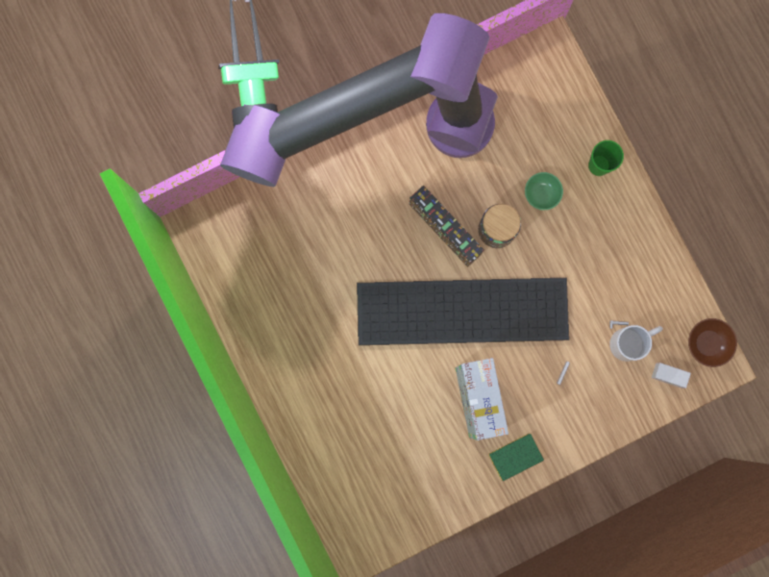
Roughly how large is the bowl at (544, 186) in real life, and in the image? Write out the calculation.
True size ≈ 7.8 cm
Edges: (544, 172), (544, 210)
Size in pixels = 210 - 172 = 38 px
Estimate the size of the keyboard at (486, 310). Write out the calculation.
True size ≈ 43.1 cm
Edges: (358, 314), (567, 308)
Size in pixels = √((567 - 358)² + (314 - 308)²) = 209 px
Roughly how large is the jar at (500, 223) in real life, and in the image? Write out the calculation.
True size ≈ 9.6 cm
Edges: (486, 245), (512, 206)
Size in pixels = √((512 - 486)² + (245 - 206)²) = 47 px
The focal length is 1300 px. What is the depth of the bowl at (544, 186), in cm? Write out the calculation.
Depth = focal length · true size / size in pixels = 1300 · 7.8 / 38 = 266.8 cm
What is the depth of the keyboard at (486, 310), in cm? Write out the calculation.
Depth = focal length · true size / size in pixels = 1300 · 43.1 / 209 = 268.1 cm
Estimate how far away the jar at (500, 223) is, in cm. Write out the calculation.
Depth = focal length · true size / size in pixels = 1300 · 9.6 / 47 = 265.5 cm
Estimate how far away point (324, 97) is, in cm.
228.6
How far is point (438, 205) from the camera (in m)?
2.605
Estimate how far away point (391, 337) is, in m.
2.657
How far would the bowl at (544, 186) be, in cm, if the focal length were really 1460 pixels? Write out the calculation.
Depth = focal length · true size / size in pixels = 1460 · 7.8 / 38 = 299.7 cm
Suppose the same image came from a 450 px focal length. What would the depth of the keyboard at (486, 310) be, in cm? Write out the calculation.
Depth = focal length · true size / size in pixels = 450 · 43.1 / 209 = 92.8 cm
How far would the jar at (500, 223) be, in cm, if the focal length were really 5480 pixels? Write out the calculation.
Depth = focal length · true size / size in pixels = 5480 · 9.6 / 47 = 1119.3 cm
